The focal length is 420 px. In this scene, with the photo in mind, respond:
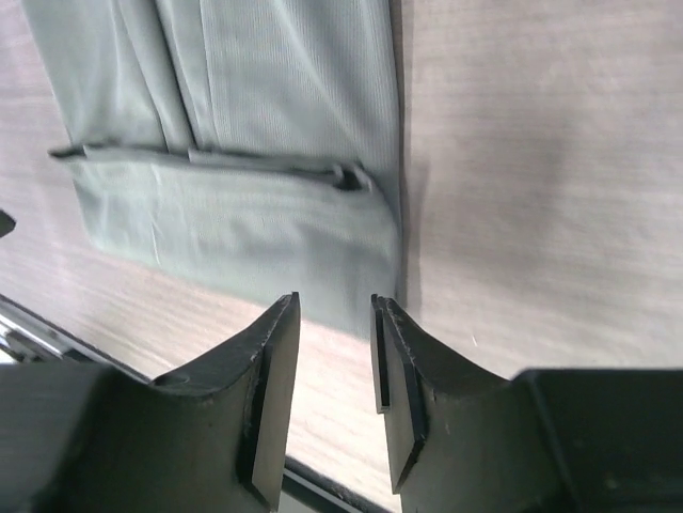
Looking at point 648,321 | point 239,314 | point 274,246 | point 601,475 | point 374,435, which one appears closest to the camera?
point 601,475

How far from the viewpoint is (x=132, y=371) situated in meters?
0.38

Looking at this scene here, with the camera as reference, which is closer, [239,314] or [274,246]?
[274,246]

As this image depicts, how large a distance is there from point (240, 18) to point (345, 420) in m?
0.21

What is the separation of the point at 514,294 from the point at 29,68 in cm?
34.1

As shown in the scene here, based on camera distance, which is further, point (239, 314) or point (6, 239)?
point (6, 239)

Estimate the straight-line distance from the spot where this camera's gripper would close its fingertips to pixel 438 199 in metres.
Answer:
0.06

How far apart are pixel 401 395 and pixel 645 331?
10.4 cm

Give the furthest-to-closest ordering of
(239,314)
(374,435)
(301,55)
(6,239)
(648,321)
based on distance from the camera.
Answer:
(6,239) > (239,314) > (374,435) > (301,55) > (648,321)

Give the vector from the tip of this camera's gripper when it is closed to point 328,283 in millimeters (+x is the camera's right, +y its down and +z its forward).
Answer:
(-4, -5, 42)

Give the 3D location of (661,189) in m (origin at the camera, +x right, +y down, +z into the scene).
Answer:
(0.093, -0.019, 0.120)

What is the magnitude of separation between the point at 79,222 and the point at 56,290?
12.1cm

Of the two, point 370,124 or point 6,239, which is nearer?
point 370,124

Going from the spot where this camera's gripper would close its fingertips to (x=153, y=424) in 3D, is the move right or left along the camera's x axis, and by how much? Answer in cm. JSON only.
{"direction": "left", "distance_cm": 1.7}

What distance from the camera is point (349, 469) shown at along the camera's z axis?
0.827ft

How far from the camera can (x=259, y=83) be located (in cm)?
17.5

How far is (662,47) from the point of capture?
0.359ft

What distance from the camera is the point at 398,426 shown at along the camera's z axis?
85 mm

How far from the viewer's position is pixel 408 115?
6.03 inches

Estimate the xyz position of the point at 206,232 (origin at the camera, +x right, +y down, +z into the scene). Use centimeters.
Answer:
(-7.4, -1.3, 22.6)

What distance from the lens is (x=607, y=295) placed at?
0.14 meters

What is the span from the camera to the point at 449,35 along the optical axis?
136 mm

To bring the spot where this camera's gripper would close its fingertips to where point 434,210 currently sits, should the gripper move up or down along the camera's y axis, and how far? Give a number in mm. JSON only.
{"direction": "up", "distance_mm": 36}

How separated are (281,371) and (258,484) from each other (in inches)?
1.08

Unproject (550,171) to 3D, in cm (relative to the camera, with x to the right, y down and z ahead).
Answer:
(6.7, -2.7, 13.4)

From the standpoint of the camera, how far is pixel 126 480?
39 millimetres

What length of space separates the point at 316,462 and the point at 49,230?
302 mm
